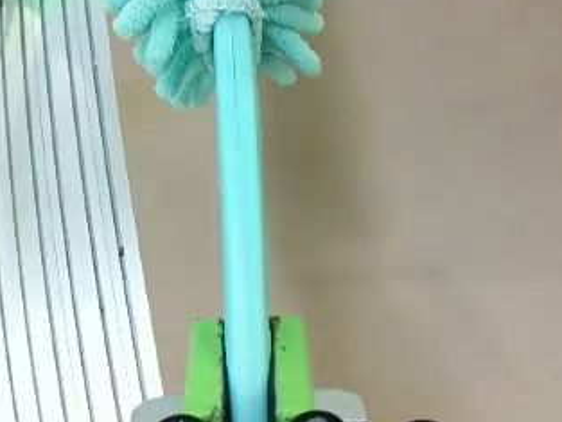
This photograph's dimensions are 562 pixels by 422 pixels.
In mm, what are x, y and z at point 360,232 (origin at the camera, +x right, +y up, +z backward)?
(56, -16, -458)

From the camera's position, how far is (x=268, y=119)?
19.16 inches

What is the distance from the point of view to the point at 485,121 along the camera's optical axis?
0.455 meters

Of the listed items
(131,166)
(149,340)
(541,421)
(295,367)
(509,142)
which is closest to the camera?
(295,367)

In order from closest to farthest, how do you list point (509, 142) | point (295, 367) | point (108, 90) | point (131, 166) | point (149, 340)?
1. point (295, 367)
2. point (509, 142)
3. point (131, 166)
4. point (149, 340)
5. point (108, 90)

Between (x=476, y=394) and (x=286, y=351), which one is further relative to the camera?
(x=476, y=394)

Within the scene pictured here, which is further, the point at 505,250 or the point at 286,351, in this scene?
the point at 505,250

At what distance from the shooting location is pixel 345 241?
1.504 ft

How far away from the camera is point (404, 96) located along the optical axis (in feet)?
1.544

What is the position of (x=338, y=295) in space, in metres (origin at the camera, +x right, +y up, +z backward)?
(0.041, -0.059, -0.452)

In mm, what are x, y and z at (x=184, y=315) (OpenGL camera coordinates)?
(-70, -77, -469)

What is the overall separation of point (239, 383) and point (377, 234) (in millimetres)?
333

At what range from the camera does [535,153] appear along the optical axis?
17.47 inches

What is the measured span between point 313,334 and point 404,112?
0.569 feet

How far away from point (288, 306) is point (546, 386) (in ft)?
0.630

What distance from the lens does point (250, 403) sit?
5.19 inches

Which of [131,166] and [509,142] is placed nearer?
[509,142]

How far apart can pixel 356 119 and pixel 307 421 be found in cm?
37.7

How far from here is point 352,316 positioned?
17.61 inches

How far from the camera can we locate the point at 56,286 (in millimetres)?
640

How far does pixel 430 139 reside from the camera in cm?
46.1

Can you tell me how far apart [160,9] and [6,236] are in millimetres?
575

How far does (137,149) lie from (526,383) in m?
0.340
